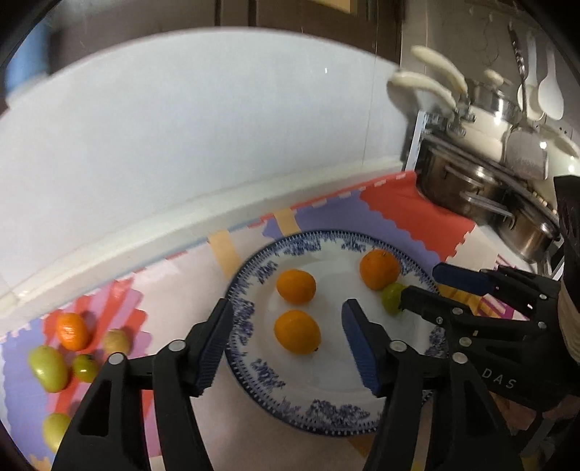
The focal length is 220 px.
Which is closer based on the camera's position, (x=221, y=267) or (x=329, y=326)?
(x=329, y=326)

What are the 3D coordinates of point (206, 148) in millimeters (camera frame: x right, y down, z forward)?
(-84, -101, 203)

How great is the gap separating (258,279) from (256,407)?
120 millimetres

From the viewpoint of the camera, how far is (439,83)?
0.27 m

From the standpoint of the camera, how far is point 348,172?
0.33m

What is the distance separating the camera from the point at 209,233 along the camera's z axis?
247 mm

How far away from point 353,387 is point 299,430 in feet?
0.17

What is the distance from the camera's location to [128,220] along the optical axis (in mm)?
194

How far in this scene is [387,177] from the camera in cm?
37.3

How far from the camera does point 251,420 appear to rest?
4.89 inches

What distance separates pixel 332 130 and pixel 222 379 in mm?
319

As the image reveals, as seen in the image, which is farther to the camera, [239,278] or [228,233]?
[228,233]

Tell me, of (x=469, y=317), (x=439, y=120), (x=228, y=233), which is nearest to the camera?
(x=469, y=317)

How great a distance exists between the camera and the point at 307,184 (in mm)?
297

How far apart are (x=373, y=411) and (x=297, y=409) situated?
0.186 ft

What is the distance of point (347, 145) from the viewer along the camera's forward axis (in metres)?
0.31

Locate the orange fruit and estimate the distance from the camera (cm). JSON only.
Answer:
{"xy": [297, 332], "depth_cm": 15.6}

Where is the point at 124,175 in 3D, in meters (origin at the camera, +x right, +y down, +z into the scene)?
(-0.159, -0.069, 0.167)
